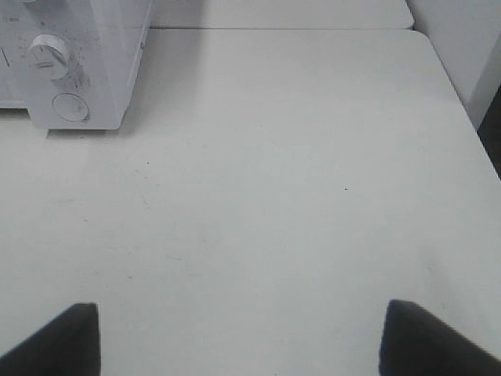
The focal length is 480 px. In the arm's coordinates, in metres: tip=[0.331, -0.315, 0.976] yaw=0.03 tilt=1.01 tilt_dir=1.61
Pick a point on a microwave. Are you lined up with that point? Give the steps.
Microwave: at (59, 59)
Spot straight below the gripper: below the image
Offset right in the image ≈ -0.159 m
Offset up in the image ≈ 0.327 m
Image right, in the arm's axes = (cos(yaw), sin(yaw)) = (cos(0.03), sin(0.03)) = (1.000, 0.030)
Image up, in the arm's axes = (-sin(yaw), cos(yaw)) = (-0.030, 1.000)
Move = offset right × image right + offset up × image up = -0.159 × (1.000, 0.030) + 0.327 × (-0.030, 1.000) = (-0.169, 0.322) m
Target = tip + move = (0.331, -0.315) + (-0.169, 0.322) = (0.162, 0.007) m
Length of the move = √((-0.169)² + 0.322²) = 0.364 m
Lined up (within 0.02 m)? 0.364 ≥ 0.02, so no
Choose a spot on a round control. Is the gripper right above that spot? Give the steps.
Round control: at (70, 105)
Spot straight below the gripper: below the image
Offset right in the image ≈ -0.170 m
Offset up in the image ≈ 0.340 m
Image right, in the arm's axes = (cos(yaw), sin(yaw)) = (cos(0.03), sin(0.03)) = (1.000, 0.030)
Image up, in the arm's axes = (-sin(yaw), cos(yaw)) = (-0.030, 1.000)
Move = offset right × image right + offset up × image up = -0.170 × (1.000, 0.030) + 0.340 × (-0.030, 1.000) = (-0.180, 0.335) m
Target = tip + move = (0.331, -0.315) + (-0.180, 0.335) = (0.151, 0.020) m
Length of the move = √((-0.180)² + 0.335²) = 0.380 m
Lined up (within 0.02 m)? 0.380 ≥ 0.02, so no
